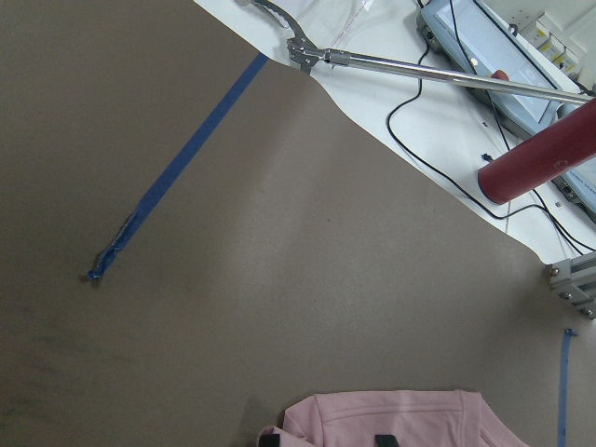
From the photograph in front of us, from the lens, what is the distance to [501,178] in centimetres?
62.3

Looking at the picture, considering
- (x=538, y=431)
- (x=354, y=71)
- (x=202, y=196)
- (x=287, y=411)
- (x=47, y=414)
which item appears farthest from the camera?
(x=354, y=71)

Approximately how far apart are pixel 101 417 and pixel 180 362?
50 mm

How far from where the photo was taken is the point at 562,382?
0.408m

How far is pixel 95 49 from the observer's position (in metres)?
0.319

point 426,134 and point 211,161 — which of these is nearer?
point 211,161

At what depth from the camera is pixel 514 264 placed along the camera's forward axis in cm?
44.4

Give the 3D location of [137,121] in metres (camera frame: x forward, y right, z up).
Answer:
(0.311, -0.116, 0.075)

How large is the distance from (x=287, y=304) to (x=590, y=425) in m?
0.324

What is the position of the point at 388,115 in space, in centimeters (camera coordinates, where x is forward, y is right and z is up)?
(61.6, 12.8, 15.8)

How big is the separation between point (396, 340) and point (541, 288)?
0.681ft

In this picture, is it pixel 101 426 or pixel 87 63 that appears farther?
pixel 87 63

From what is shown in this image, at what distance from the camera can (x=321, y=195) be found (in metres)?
0.363

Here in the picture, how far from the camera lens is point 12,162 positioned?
0.261 metres

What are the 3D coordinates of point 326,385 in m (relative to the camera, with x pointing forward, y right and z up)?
(0.298, 0.019, -0.109)

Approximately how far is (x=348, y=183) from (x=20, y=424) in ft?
0.931

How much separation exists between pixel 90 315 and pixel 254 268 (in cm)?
10.8

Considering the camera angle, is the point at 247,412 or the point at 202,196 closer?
the point at 247,412

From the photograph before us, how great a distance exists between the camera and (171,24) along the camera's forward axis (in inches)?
14.27

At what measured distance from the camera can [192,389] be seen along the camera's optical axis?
257 millimetres

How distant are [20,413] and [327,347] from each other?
0.185m

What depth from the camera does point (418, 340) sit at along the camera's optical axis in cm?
34.9

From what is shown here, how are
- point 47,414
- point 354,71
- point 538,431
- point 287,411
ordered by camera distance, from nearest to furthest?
1. point 47,414
2. point 287,411
3. point 538,431
4. point 354,71
